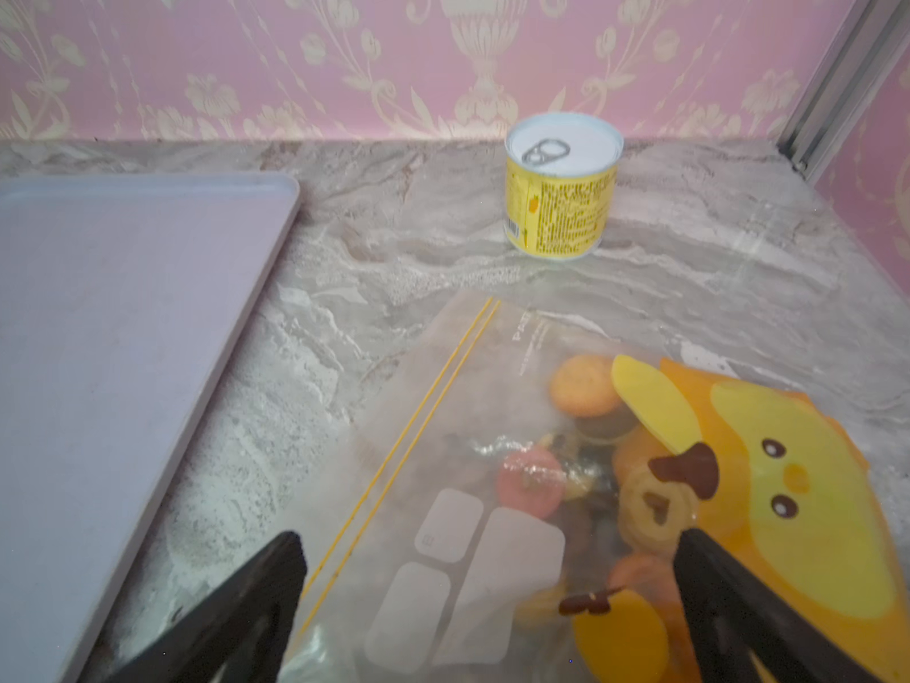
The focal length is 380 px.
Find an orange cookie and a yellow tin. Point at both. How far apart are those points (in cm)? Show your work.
Orange cookie: at (584, 394), depth ≈ 18.5 cm
Yellow tin: at (565, 148), depth ≈ 24.0 cm
Gap in the image plane ≈ 13.5 cm
Depth gap = 24.0 - 18.5 = 5.5 cm
Total distance = √(gap in the image plane² + depth gap²) = √(13.5² + 5.5²) = 14.6 cm
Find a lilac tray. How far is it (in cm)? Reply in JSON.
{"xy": [103, 276], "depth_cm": 26.3}
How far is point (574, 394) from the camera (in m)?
0.189
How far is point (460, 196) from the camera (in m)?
0.318
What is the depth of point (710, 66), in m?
0.359
